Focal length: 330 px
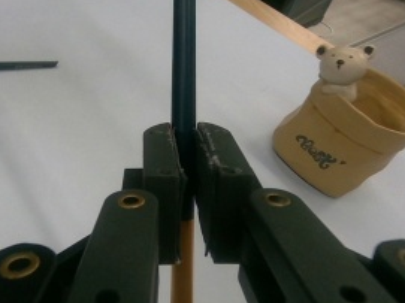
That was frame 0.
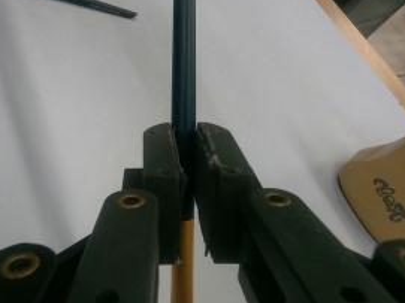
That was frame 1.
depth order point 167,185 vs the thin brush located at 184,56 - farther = thin brush located at 184,56
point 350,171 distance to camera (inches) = 10.5
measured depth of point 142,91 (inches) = 9.2
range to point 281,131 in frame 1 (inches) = 11.1
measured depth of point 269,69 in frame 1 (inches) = 12.7
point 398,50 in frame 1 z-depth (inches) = 96.8
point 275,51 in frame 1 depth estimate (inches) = 13.6
